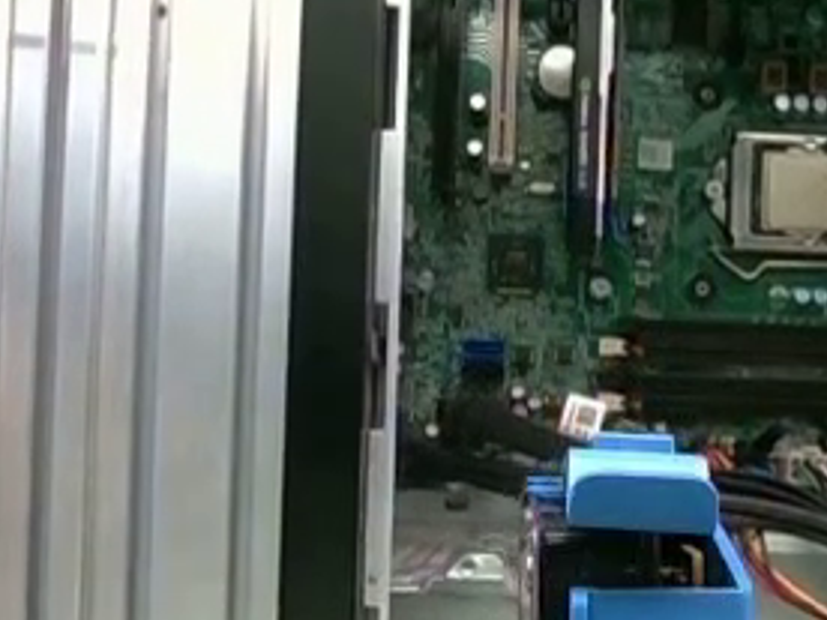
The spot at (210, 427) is 0.0 centimetres above the table.
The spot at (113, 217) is 0.0 centimetres above the table.
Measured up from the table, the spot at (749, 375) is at 1.9 centimetres.
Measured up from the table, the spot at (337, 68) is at 17.2 centimetres.
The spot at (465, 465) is 6.6 centimetres above the table.
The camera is 46.4 centimetres above the table.
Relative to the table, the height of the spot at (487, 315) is 1.7 centimetres.
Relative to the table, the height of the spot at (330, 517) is 17.3 centimetres.
